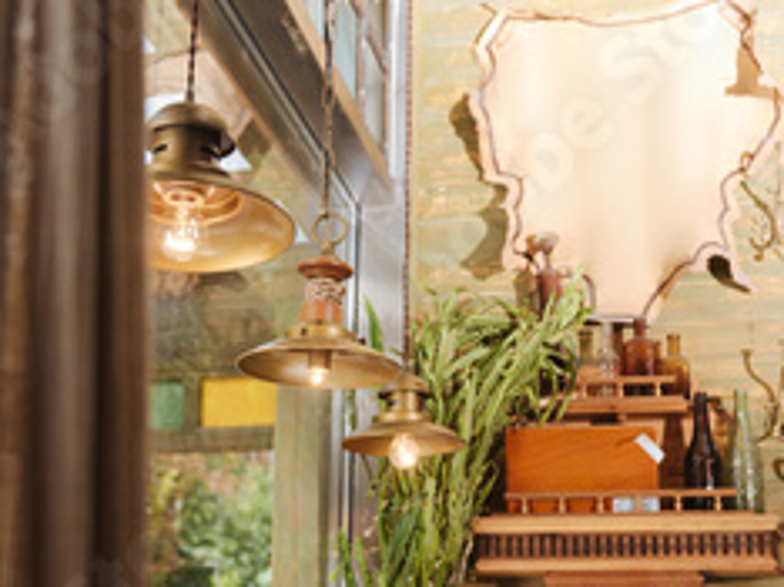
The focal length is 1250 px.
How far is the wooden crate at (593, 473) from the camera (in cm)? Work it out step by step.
Opposite edges: (504, 466), (660, 466)
Actual span ≈ 39.5 cm
Span in pixels = 660 - 504 = 156 px
Depth = focal length × actual span / span in pixels = 1250 × 39.5 / 156 = 316.5 cm
